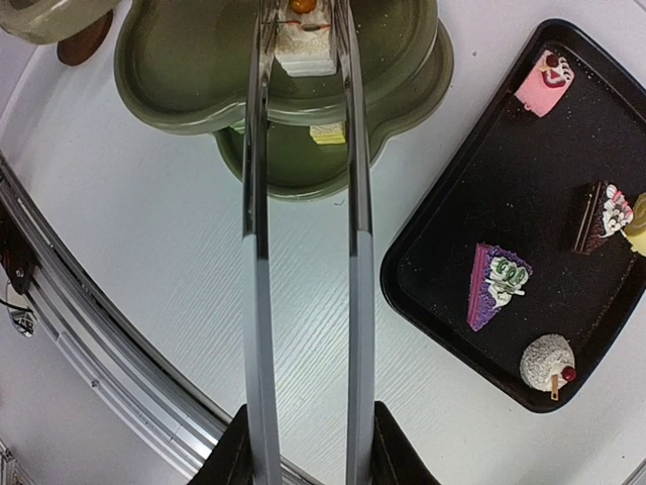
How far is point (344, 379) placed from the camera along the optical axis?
315 mm

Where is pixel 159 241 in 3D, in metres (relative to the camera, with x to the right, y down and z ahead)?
(-0.167, -0.001, 0.347)

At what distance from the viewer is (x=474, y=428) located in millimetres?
292

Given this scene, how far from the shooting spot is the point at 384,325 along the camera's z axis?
12.05 inches

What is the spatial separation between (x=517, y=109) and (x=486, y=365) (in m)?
0.239

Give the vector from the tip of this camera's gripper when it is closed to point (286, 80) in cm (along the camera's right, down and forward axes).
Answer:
(-1.6, -14.3, 8.7)

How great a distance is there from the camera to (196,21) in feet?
0.626

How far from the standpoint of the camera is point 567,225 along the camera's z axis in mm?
269

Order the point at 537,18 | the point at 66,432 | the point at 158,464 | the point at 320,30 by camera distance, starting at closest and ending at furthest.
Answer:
the point at 320,30 < the point at 537,18 < the point at 158,464 < the point at 66,432

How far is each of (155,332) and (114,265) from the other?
0.094 metres

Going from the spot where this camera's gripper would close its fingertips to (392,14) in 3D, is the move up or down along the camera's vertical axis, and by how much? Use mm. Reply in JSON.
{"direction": "up", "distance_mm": 180}

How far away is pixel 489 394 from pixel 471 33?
1.172 ft

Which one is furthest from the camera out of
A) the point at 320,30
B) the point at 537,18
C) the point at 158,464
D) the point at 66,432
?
the point at 66,432

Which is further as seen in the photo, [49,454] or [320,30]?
[49,454]

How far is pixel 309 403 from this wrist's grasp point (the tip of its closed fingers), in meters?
0.253

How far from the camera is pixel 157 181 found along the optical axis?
13.57 inches

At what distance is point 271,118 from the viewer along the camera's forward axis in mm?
178

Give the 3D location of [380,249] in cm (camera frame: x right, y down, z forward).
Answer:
(5.7, 0.5, 30.6)

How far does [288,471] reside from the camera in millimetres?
331

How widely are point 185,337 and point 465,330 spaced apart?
11.16 inches

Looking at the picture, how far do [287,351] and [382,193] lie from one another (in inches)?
6.81

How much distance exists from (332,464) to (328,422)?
0.055m

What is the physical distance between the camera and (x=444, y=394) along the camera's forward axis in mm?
297

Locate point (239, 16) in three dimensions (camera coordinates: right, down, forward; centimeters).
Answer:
(-4.8, -14.3, 18.4)

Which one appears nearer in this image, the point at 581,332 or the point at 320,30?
the point at 320,30

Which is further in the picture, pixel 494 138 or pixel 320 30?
pixel 494 138

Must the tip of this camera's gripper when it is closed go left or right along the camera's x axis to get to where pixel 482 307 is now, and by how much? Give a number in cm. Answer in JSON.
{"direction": "right", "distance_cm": 13.8}
